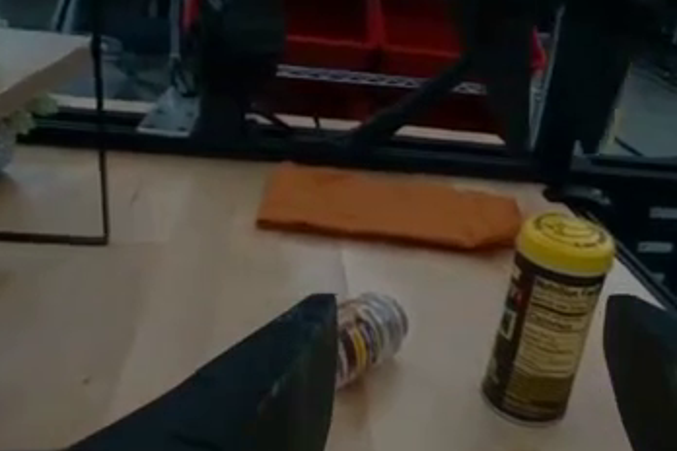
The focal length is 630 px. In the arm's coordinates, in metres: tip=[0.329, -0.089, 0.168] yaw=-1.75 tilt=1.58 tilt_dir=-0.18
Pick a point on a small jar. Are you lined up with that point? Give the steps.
Small jar: at (370, 333)
Going straight down, the gripper lands: below the image
Offset right in the image ~ -0.015 m
Offset up in the image ~ 0.209 m
Image right, in the arm's axes = (cos(yaw), sin(yaw)) = (cos(-1.75), sin(-1.75)) = (-0.178, -0.984)
Image up, in the arm's axes = (-sin(yaw), cos(yaw)) = (0.984, -0.178)
Move = offset right * image right + offset up * image up = -0.015 * (-0.178, -0.984) + 0.209 * (0.984, -0.178) = (0.208, -0.022) m
Target = tip + move = (0.329, -0.089) + (0.208, -0.022) = (0.537, -0.111) m
Length of the move = sqrt(0.208**2 + (-0.022)**2) = 0.209 m
Lined up (within 0.02 m)? 0.209 >= 0.02, so no
